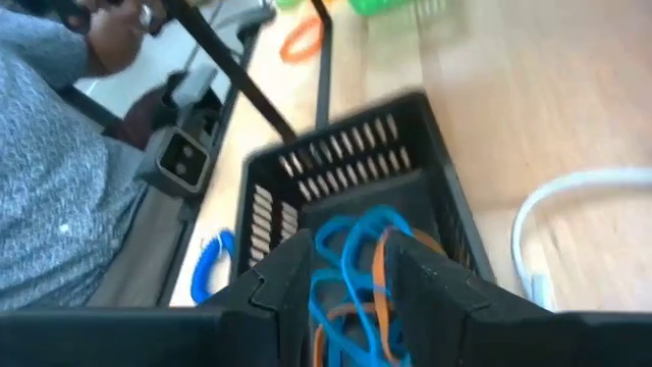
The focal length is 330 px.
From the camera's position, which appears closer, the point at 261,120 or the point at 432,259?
the point at 432,259

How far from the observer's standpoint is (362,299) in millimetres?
177

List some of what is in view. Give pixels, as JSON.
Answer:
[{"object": "black mesh tray", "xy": [307, 177]}, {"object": "blue coiled band", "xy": [209, 259]}, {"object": "white cable", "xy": [567, 182]}]

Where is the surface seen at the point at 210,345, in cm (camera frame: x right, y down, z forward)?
(-1.2, 1.7, 3.6)

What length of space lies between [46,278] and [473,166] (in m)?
0.493

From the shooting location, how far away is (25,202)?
0.376m

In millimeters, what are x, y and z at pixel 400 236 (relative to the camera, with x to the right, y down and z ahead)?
(23, 15, 99)

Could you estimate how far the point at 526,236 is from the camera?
6.37 inches

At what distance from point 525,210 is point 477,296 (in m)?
0.116

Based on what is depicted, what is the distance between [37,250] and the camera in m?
0.394

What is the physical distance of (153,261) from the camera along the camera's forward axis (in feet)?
0.926

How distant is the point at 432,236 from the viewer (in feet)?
0.597

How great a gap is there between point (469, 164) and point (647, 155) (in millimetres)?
79

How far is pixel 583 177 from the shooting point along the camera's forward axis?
0.159 m

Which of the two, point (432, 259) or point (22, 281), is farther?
point (22, 281)

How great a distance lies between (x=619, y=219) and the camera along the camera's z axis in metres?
0.148

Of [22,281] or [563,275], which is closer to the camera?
[563,275]

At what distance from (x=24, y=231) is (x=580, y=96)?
1.788 feet
